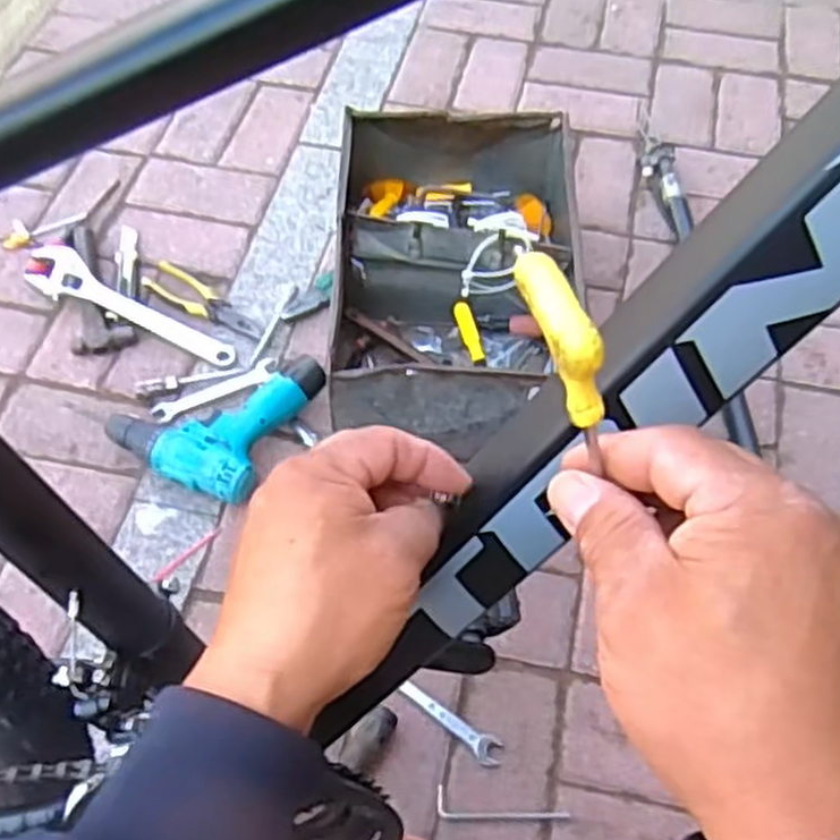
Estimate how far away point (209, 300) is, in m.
1.097
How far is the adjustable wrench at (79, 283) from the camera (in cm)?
108.2
